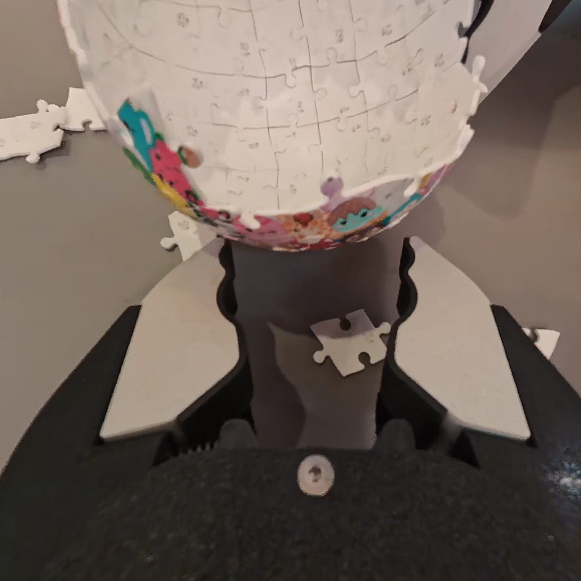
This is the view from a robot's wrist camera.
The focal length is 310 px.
Need depth of pixel (464, 54) from the camera.
Options: 16.2 cm | 9.6 cm | 5.7 cm
-> 9.6 cm
Which one is more in the foreground, pixel (525, 337) or pixel (516, 263)?
Options: pixel (516, 263) | pixel (525, 337)
-> pixel (525, 337)
Estimate depth: pixel (31, 258).
Options: 16.6 cm | 34.7 cm
-> 16.6 cm
Looking from the camera, how much further away is pixel (44, 234) than pixel (178, 53)?
Options: 4.9 cm | 10.6 cm
-> 4.9 cm
Find the depth of pixel (463, 384).
Options: 2.1 cm | 6.6 cm | 11.6 cm | 3.7 cm
-> 6.6 cm
how far is it pixel (464, 54) to pixel (178, 53)
Options: 10.9 cm | 7.7 cm
-> 10.9 cm
